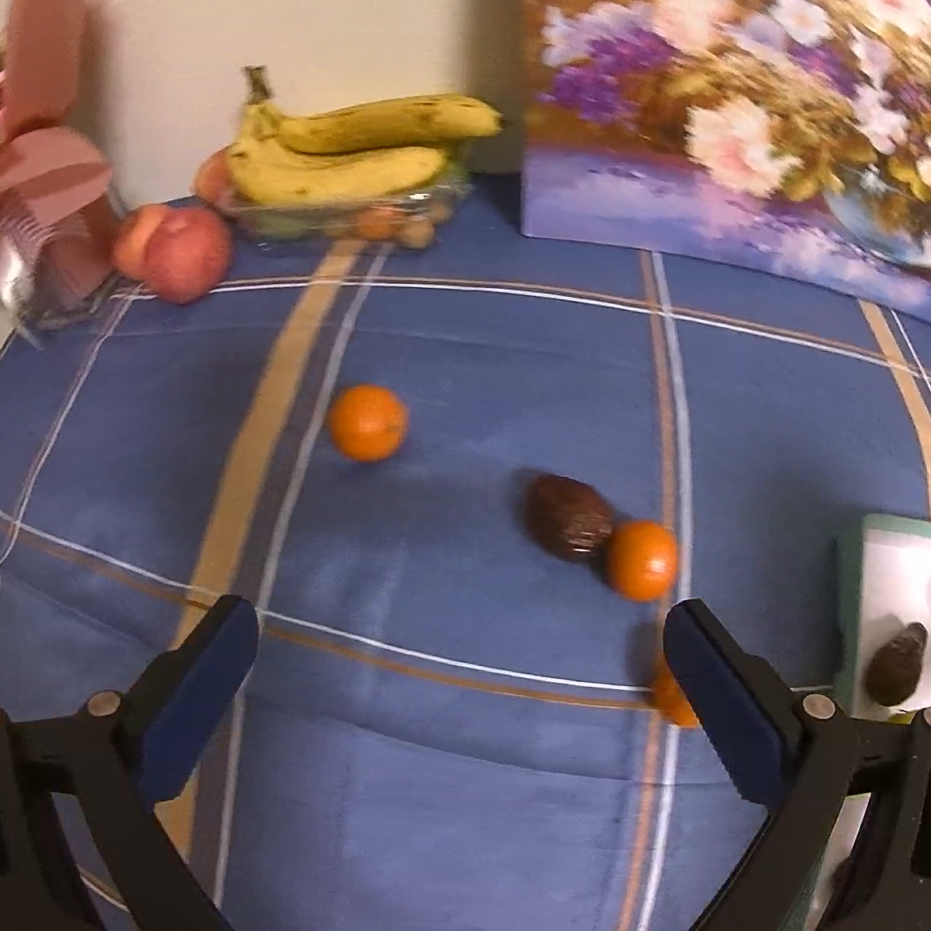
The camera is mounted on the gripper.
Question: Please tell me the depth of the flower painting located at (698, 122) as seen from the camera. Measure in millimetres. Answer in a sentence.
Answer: Looking through the camera, the flower painting located at (698, 122) is about 239 mm away.

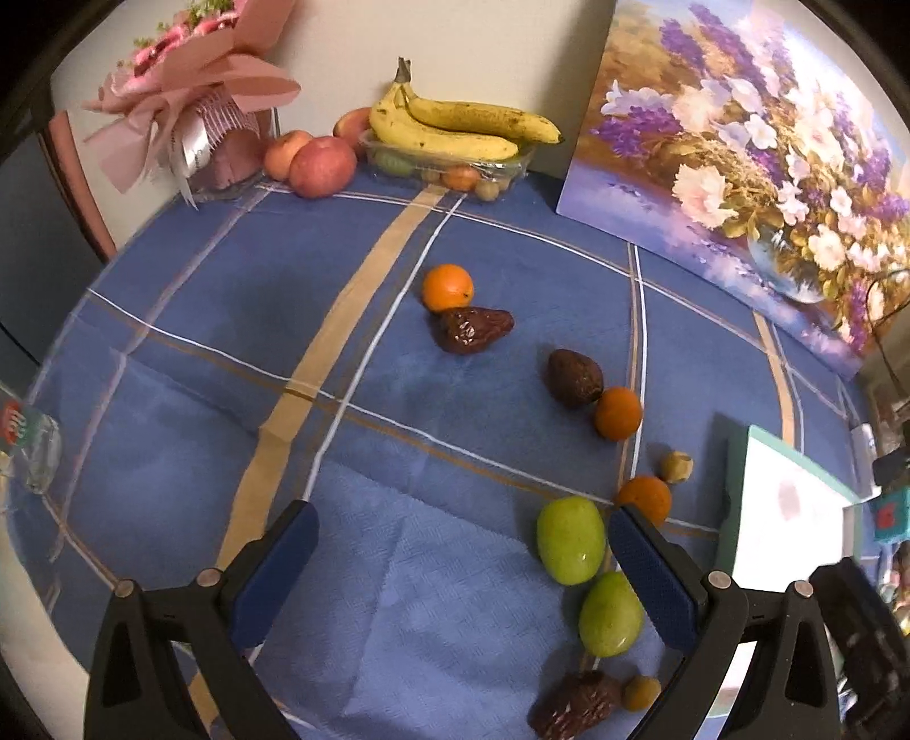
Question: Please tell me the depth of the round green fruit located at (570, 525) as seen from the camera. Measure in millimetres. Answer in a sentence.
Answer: Looking through the camera, the round green fruit located at (570, 525) is about 170 mm away.

